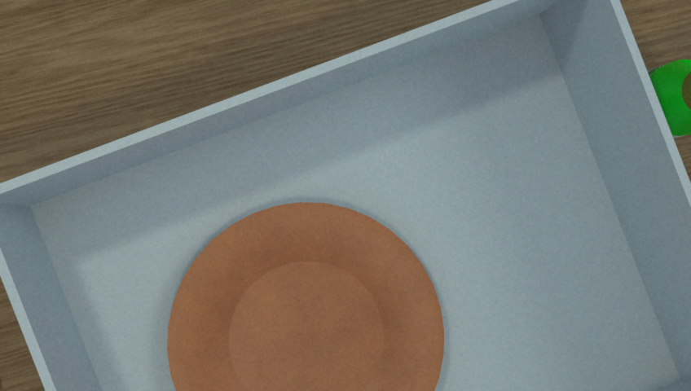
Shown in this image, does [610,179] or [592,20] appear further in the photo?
[610,179]

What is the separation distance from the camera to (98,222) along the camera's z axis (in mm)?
643

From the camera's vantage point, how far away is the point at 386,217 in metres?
0.665

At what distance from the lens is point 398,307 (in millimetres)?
653

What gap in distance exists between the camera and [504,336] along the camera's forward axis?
67.0 cm

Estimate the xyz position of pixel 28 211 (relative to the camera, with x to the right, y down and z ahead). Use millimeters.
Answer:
(-215, 11, 626)

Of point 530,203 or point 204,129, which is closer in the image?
point 204,129

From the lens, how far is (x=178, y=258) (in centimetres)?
64.8

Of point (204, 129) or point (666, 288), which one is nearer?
point (204, 129)

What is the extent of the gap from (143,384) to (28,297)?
0.132m

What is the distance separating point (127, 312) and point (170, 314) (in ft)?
0.111

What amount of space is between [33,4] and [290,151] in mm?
206

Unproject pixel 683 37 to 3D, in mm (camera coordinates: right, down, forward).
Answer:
(254, -119, 697)

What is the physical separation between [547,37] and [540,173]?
0.330ft

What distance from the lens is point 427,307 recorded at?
65.2 cm

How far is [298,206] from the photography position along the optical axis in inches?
25.34

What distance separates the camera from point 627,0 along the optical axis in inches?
27.28

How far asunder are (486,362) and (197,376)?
20.6 cm

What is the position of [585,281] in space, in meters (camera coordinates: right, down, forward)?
(0.176, 0.063, 0.678)

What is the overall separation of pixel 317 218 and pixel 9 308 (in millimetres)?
221

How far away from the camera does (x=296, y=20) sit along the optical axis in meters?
0.666
